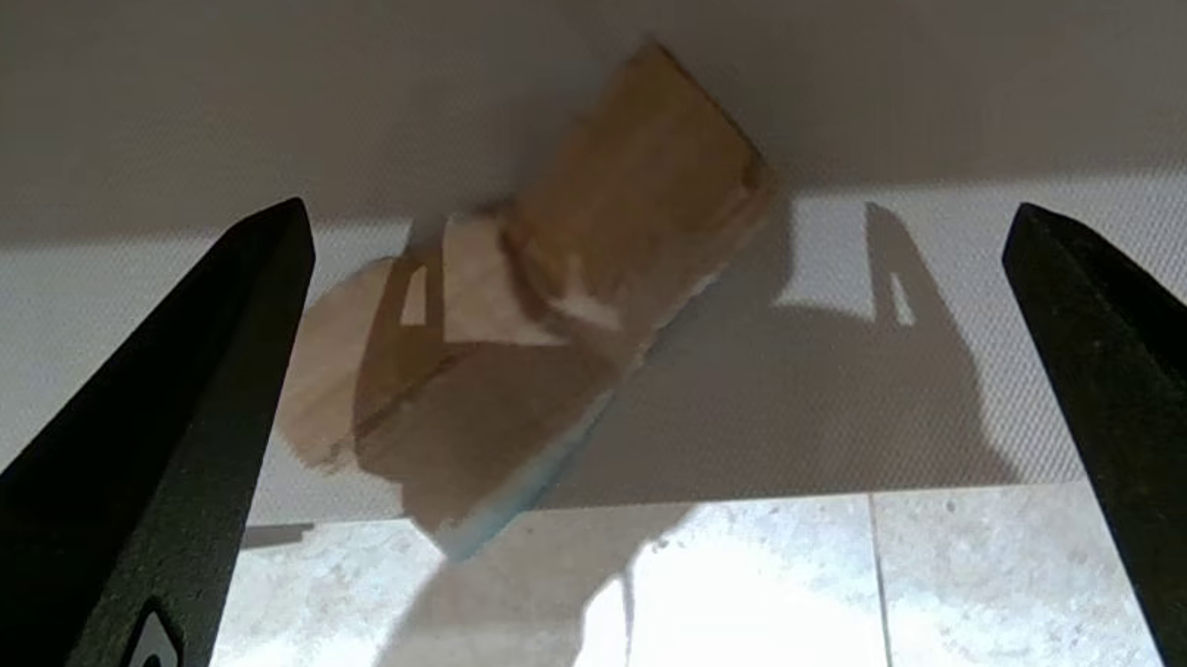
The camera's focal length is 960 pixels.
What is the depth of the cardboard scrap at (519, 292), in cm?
20.8
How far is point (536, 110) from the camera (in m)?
0.21
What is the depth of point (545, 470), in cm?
19.8
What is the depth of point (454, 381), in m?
0.20
